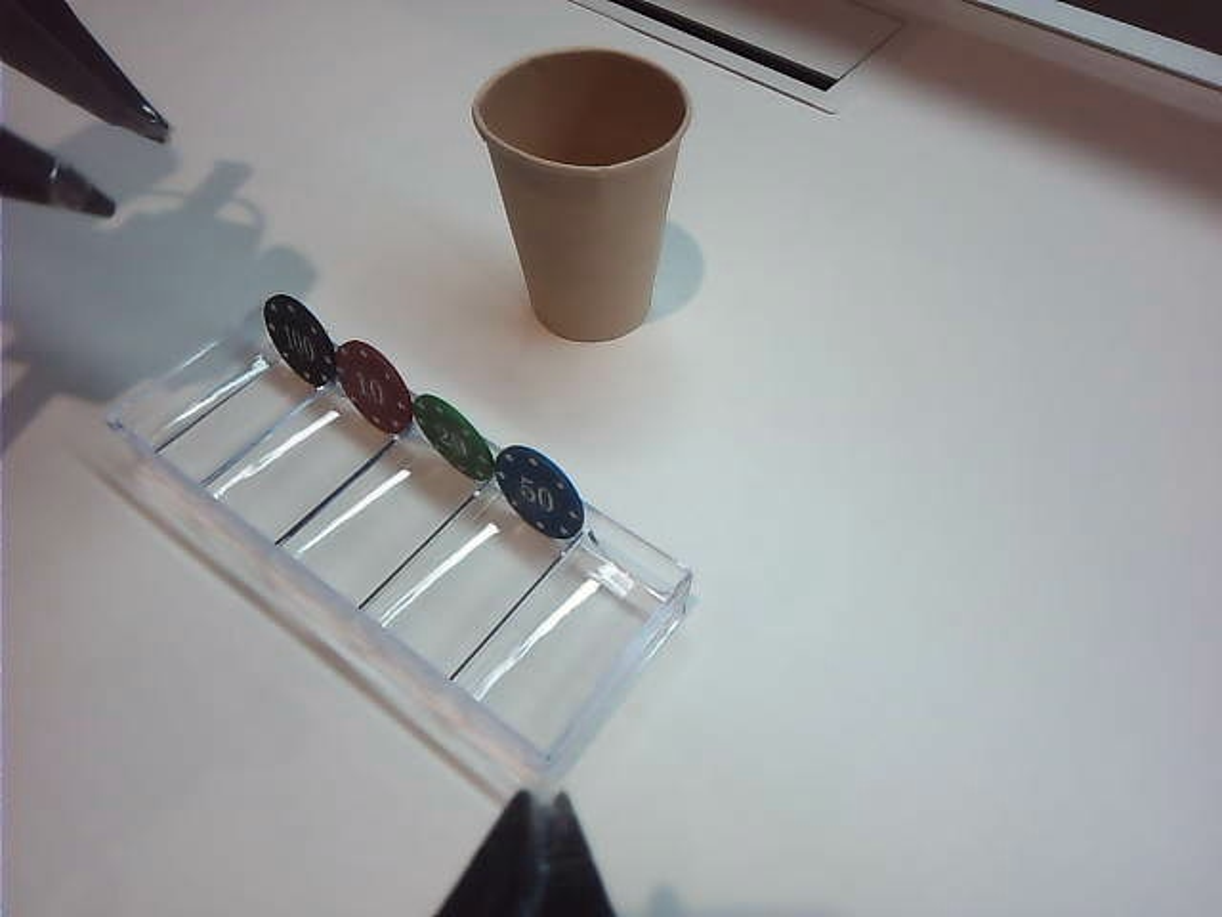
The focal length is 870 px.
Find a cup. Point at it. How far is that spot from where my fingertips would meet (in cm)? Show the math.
Where the fingertips would meet: pixel (540, 794), depth ~ 9.6 cm
Cup: pixel (583, 125), depth ~ 34.7 cm
Forward = object depth - fingertip depth = 34.7 - 9.6 = 25.1 cm
Right of the fingertips ~ -0.6 cm
Down from the fingertips ~ -16.9 cm
Total distance = sqrt(forward**2 + right**2 + down**2) = sqrt(25.1**2 + (-0.6)**2 + (-16.9)**2) = 30.3 cm
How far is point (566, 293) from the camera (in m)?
0.342
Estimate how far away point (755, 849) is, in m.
0.250
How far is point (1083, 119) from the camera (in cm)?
45.4
